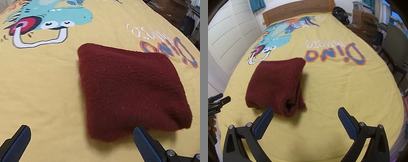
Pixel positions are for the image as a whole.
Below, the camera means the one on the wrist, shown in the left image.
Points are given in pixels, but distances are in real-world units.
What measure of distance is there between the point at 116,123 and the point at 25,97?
0.227m

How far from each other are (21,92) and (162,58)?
0.389 m

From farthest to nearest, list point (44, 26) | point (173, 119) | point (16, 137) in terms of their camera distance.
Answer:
point (44, 26) > point (173, 119) > point (16, 137)

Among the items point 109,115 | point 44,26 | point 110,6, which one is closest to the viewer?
point 109,115

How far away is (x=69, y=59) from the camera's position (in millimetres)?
356

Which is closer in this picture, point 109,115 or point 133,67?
point 109,115

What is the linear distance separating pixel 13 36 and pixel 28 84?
1.067ft

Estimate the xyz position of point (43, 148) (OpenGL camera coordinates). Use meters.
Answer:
(-0.113, -0.138, -0.203)

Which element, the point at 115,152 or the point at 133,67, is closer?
the point at 115,152

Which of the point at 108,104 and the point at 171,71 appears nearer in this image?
the point at 108,104

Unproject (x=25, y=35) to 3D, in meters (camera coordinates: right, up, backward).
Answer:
(-0.311, 0.210, -0.430)

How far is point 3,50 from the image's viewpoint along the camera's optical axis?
0.363 metres

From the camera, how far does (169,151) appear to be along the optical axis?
2.62 inches

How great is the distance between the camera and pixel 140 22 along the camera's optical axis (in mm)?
634

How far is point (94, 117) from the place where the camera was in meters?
0.201

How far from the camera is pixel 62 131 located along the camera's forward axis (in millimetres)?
232

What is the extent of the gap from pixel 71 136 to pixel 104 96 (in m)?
0.112

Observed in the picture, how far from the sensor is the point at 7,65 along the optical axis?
316 millimetres

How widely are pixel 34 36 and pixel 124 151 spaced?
0.510 meters

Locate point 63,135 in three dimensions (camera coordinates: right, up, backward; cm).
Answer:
(-7.3, -11.5, -22.7)

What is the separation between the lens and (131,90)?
235 mm

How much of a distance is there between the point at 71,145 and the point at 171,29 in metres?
0.881

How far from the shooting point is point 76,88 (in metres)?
0.299
